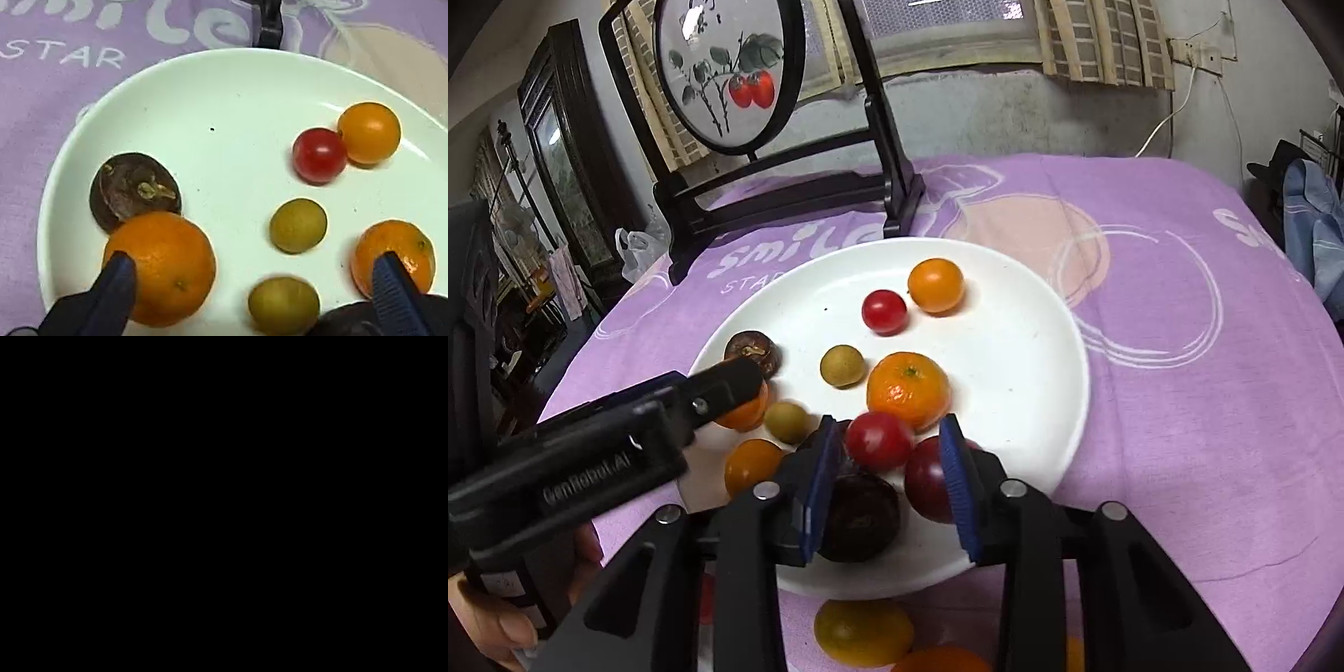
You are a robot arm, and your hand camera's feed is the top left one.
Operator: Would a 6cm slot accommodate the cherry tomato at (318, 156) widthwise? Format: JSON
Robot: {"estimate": true}
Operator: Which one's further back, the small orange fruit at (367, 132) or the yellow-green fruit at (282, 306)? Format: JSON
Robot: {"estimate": "small orange fruit"}
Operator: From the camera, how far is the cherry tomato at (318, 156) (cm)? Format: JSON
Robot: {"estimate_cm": 22.3}
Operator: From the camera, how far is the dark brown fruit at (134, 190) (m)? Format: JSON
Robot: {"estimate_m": 0.174}
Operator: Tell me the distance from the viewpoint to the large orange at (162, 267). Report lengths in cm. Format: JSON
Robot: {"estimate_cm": 14.0}
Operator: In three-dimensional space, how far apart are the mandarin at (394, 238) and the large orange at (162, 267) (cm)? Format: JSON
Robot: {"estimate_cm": 10.6}
